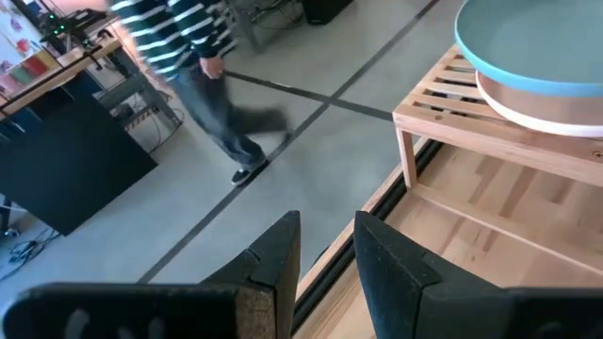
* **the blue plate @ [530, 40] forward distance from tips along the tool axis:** 21.7 centimetres
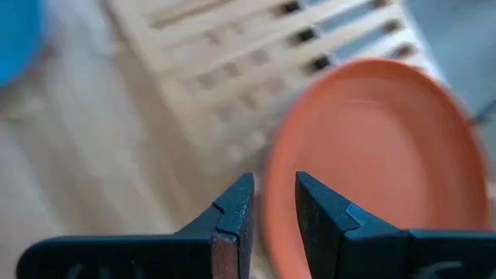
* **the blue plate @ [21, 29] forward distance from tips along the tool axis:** 21.6 centimetres
